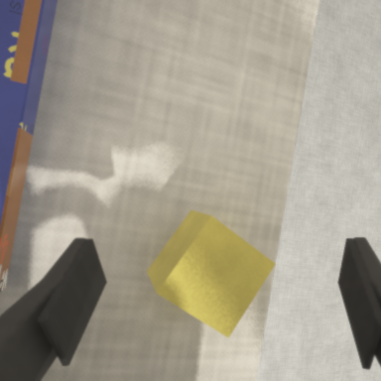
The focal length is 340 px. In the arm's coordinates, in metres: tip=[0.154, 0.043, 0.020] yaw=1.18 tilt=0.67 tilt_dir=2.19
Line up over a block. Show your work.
Block: pixel (209, 272)
Spot straight below the gripper: (201, 248)
Gap right in the image ≈ 0.004 m
Gap up in the image ≈ -0.010 m
Image right, in the arm's axes = (cos(yaw), sin(yaw)) = (cos(1.18), sin(1.18)) = (0.381, 0.925)
Image up, in the arm's axes = (-sin(yaw), cos(yaw)) = (-0.925, 0.381)
Move = gap right · image right + gap up · image up = 0.004 · (0.381, 0.925) + (-0.010) · (-0.925, 0.381) = (0.011, 0.000) m
New position = tip + move = (0.154, 0.043) + (0.011, 0.000) = (0.165, 0.043) m
Length of the move = √(0.011² + 0.000²) = 0.011 m
Lined up before moving (within 0.02 m)? 0.011 < 0.02, so yes
